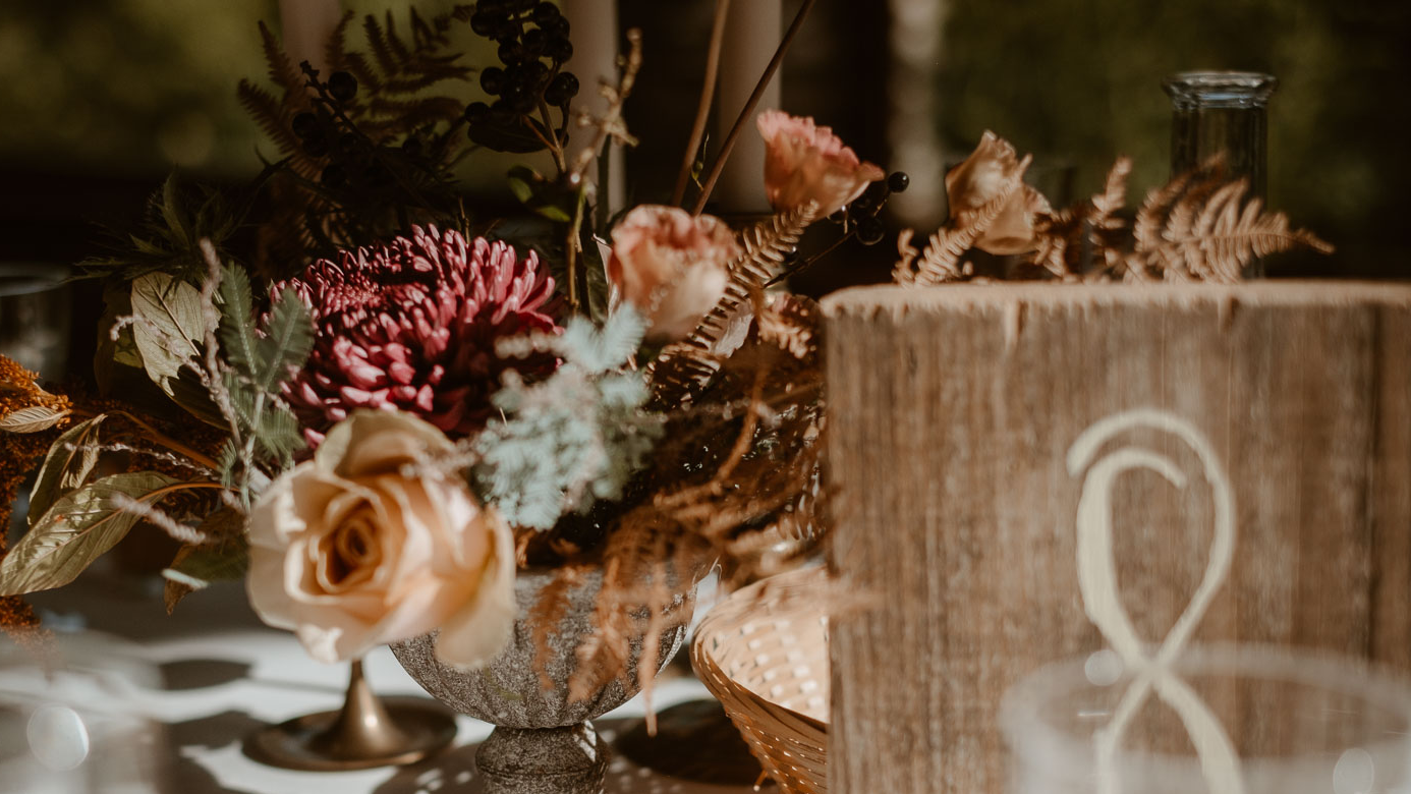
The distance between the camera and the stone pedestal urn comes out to 767 millimetres.
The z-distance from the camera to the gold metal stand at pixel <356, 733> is 909 millimetres.
